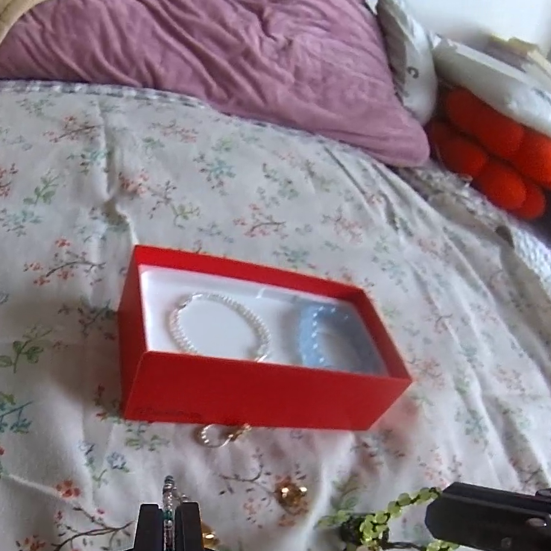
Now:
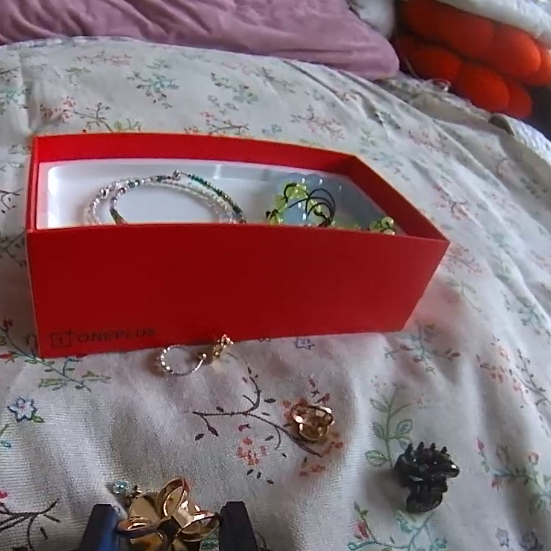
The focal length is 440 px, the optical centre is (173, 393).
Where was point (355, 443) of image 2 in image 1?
[316, 510]
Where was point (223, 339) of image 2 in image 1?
[244, 426]
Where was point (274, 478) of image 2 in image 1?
[263, 524]
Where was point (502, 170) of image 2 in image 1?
[494, 282]
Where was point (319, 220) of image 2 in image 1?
[325, 348]
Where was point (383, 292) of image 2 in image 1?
[357, 408]
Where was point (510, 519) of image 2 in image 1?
out of view
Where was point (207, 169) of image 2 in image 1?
[253, 290]
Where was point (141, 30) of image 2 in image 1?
[206, 91]
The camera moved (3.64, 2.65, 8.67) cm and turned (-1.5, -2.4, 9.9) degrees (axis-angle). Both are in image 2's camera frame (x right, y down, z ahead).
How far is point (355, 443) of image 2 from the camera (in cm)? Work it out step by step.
Same point in image 1: (316, 510)
Lens distortion: too large to triangulate
Depth by eye ~ 15.5 cm
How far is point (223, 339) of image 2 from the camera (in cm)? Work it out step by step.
Same point in image 1: (244, 426)
Lens distortion: small
Corrected for the turn = (244, 426) rotated by (1.5, 2.4, -9.9) degrees = (267, 400)
Parallax in y = 400 - 339 = 61 px
Pixels from centre = 400 - 393 = 7 px
Depth = (focal length * move down - pixels from centre * move ahead) / parallax = (440 * 2.65 - 7 * 8.67) / 61 = (1166 - 60.69) / 61 = 1105.31 / 61 = 18.1 cm
